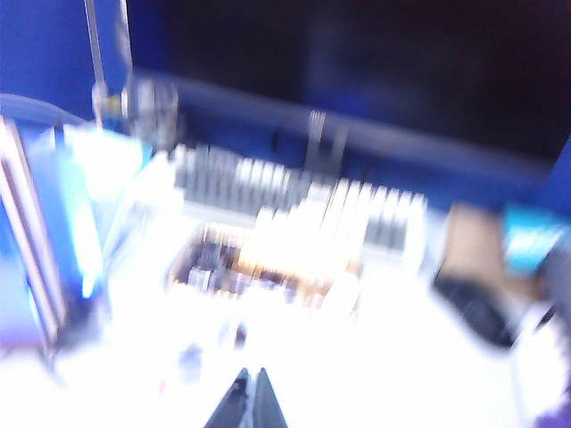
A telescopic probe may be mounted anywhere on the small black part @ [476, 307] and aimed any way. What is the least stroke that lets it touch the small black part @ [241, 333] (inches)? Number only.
10.3

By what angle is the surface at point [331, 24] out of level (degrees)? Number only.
90

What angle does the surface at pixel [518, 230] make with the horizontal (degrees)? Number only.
7

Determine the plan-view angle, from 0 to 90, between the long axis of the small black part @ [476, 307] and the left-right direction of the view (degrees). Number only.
67

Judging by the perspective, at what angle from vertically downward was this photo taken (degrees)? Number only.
57

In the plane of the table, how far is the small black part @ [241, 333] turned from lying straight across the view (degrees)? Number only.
84

